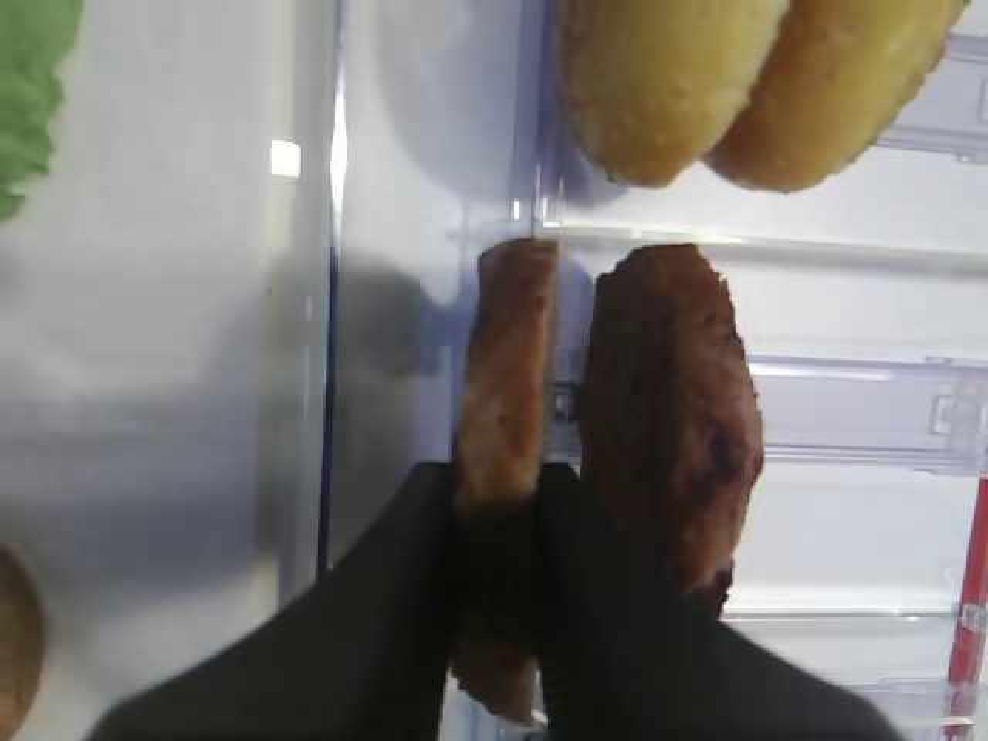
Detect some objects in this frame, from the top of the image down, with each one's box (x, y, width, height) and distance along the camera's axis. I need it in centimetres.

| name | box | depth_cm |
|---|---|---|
| brown round food | [705, 0, 260, 191] | 14.1 |
| brown round food | [559, 0, 230, 187] | 14.0 |
| clear plastic container | [509, 0, 479, 739] | 24.4 |
| green lettuce leaf | [0, 0, 83, 222] | 19.5 |
| brown round food | [577, 245, 186, 369] | 15.1 |
| brown round food | [0, 548, 45, 193] | 20.8 |
| clear plastic container | [440, 681, 548, 60] | 27.0 |

